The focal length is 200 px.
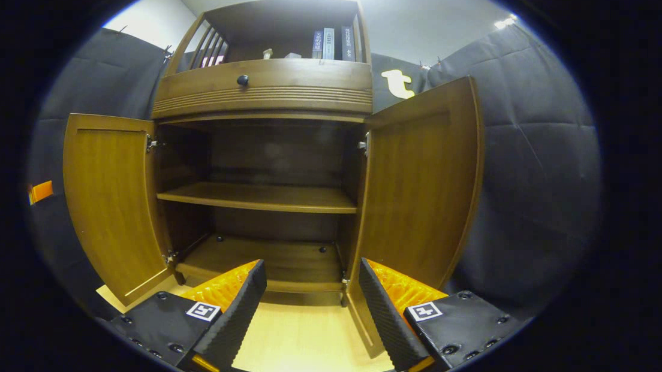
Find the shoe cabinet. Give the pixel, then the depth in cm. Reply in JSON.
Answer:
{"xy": [265, 142], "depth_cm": 66.5}

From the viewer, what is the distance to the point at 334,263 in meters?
0.620

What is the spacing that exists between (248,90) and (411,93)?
1032 mm

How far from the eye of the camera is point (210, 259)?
513 mm

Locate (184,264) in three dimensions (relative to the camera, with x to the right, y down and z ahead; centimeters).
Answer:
(-45.6, 29.2, 43.0)

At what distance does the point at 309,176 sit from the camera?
711 millimetres

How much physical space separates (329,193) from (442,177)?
418 millimetres

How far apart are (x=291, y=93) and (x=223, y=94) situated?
15.3 centimetres

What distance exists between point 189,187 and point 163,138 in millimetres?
191

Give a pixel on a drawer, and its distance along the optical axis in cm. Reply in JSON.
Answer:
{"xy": [265, 85], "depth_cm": 33.6}

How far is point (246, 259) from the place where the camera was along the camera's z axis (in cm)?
57.1

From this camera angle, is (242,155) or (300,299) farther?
(242,155)

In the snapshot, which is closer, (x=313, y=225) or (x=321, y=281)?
(x=321, y=281)

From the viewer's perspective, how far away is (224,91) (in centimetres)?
32.3

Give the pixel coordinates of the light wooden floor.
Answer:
(300, 339)

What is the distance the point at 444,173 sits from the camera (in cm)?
16.6

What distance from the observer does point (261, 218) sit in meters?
0.730

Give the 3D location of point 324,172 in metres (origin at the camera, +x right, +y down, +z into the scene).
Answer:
(-0.025, -0.056, 0.716)

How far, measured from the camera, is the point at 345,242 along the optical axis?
1.830 ft

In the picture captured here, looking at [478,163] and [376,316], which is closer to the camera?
[376,316]

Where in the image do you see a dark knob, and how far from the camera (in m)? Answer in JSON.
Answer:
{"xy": [241, 80], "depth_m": 0.309}
